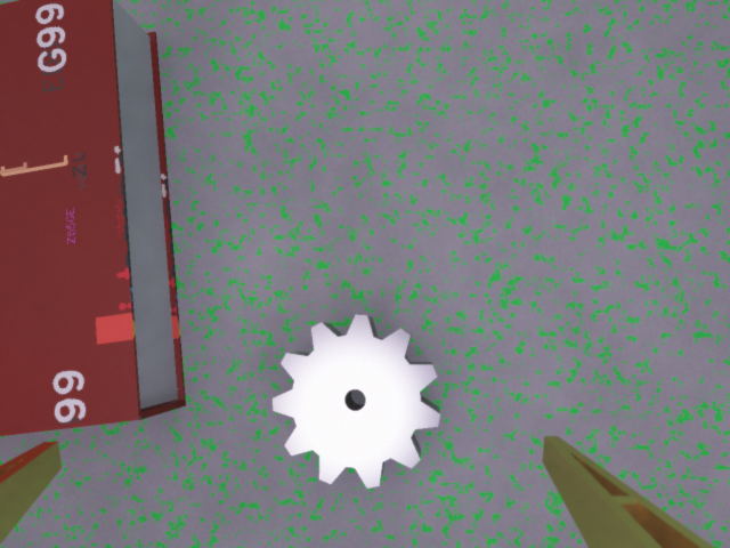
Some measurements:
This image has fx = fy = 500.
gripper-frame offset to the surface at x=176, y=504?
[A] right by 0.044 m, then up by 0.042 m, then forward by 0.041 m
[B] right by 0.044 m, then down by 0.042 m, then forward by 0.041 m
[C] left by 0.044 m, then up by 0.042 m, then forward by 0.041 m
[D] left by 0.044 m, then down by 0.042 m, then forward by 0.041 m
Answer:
[D] left by 0.044 m, then down by 0.042 m, then forward by 0.041 m
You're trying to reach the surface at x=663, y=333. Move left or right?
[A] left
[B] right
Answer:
[B] right
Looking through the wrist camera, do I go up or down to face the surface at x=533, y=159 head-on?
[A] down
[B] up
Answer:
[B] up
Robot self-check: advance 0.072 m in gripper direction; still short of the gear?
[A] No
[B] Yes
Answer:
[A] No
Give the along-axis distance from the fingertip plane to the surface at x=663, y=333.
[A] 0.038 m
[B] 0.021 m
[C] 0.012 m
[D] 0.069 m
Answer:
[A] 0.038 m
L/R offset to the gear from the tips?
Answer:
Right by 0.008 m.
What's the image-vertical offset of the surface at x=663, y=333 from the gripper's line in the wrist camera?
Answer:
Up by 0.013 m.
